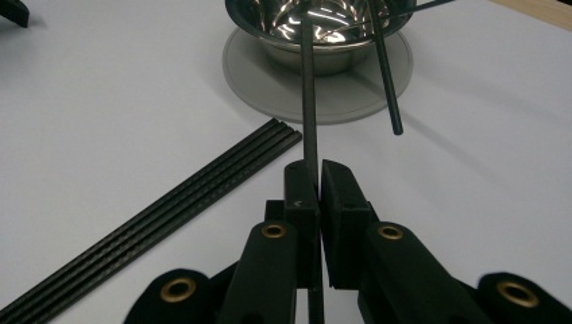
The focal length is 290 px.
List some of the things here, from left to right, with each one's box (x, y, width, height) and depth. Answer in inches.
gray round coaster: [223, 28, 190, 96]; 8.9 in
shiny metal bowl: [225, 0, 191, 76]; 9.9 in

